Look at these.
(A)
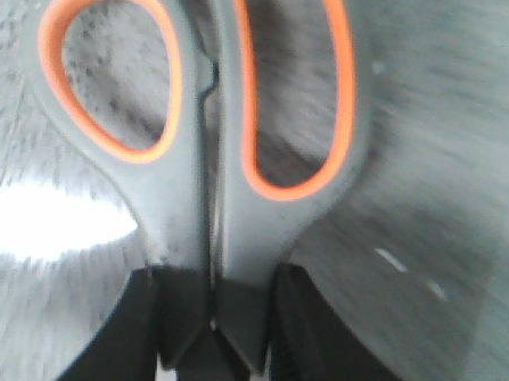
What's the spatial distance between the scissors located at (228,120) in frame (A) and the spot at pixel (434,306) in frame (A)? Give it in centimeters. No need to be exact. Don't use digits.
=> Eight centimetres.
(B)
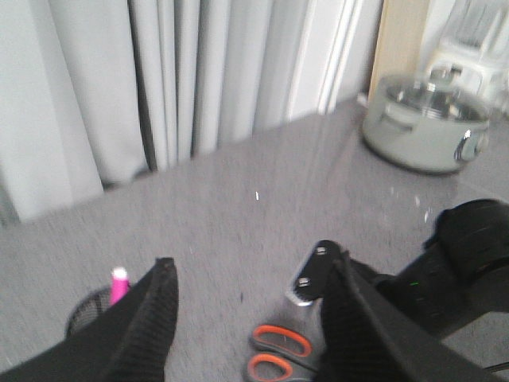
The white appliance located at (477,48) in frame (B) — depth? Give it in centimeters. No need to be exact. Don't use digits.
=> One hundred nine centimetres.
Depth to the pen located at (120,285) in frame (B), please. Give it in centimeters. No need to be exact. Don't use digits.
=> Thirty-six centimetres.
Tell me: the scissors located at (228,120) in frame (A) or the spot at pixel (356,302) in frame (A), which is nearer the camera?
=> The scissors located at (228,120) in frame (A).
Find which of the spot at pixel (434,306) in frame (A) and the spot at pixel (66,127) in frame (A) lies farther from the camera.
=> The spot at pixel (434,306) in frame (A).
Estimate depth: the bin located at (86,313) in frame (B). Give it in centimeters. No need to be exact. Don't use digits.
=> Thirty-six centimetres.
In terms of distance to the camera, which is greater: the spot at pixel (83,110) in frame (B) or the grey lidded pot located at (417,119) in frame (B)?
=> The grey lidded pot located at (417,119) in frame (B).
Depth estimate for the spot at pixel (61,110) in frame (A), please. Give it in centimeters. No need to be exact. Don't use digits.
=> Eleven centimetres.
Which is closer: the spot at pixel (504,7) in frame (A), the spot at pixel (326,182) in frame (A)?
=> The spot at pixel (326,182) in frame (A).
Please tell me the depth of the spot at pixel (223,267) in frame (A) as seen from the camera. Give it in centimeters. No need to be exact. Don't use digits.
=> Eleven centimetres.
